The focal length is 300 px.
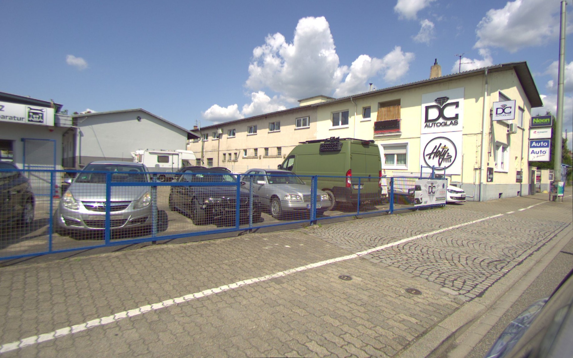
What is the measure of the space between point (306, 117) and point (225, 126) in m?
14.9

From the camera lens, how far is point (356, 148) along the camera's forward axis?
34.1 feet

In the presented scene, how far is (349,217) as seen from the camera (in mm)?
9171

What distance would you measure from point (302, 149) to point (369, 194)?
373 cm

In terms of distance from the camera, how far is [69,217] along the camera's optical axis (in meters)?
5.21

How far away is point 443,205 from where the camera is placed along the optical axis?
13.3 metres

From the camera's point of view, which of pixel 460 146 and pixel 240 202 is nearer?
pixel 240 202

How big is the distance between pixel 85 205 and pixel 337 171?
25.0 ft

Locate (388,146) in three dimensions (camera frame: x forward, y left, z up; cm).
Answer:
(2156, -768, 208)

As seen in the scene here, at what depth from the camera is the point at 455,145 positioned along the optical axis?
17.9 meters

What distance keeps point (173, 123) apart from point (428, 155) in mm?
26451

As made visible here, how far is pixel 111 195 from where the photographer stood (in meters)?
5.36

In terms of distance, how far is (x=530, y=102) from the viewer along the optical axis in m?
22.8

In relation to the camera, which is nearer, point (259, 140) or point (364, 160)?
point (364, 160)

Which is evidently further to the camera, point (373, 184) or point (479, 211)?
point (479, 211)

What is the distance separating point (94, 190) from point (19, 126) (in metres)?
8.86

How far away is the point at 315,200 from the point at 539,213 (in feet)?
35.4

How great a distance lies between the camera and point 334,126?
2531 centimetres

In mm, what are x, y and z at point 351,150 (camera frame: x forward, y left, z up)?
(10136, -2355, 816)

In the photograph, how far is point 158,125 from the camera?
3287cm

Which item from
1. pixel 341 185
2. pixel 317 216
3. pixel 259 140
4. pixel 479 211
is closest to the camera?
pixel 317 216

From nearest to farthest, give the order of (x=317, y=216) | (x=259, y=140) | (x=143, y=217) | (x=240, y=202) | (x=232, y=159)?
(x=143, y=217), (x=240, y=202), (x=317, y=216), (x=259, y=140), (x=232, y=159)

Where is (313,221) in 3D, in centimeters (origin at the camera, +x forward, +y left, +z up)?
(764, -81, -114)
